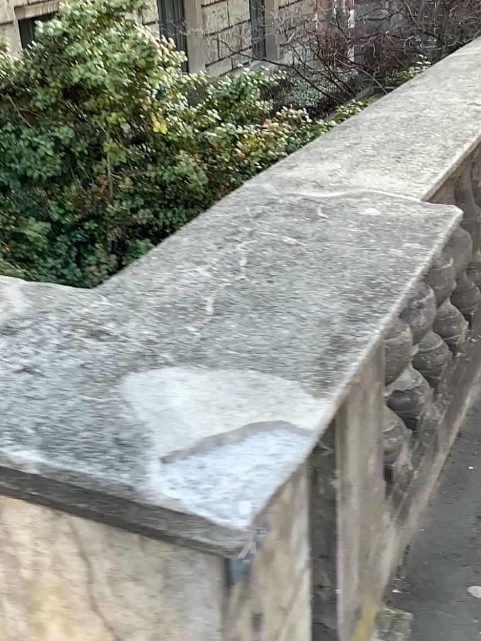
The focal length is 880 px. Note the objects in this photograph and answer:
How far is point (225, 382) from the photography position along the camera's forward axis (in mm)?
974

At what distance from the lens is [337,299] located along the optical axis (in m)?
1.17

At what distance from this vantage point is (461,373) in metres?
2.80

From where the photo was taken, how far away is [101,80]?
102 inches

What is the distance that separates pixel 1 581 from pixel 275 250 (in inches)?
24.2

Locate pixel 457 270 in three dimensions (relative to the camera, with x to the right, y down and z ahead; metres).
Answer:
(0.74, -0.17, 3.04)

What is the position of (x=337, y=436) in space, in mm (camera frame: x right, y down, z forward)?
(163, 195, 1505)

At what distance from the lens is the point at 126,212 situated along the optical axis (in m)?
2.81

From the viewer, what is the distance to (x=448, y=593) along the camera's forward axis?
7.25 ft

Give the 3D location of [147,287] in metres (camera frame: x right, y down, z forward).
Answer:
(-0.13, -0.05, 1.21)

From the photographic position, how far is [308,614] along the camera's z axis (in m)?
1.54

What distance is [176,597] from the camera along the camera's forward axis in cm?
105

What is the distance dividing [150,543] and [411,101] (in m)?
1.69

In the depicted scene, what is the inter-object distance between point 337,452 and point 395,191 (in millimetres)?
483

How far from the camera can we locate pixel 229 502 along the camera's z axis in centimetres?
85

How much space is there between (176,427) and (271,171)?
943 mm
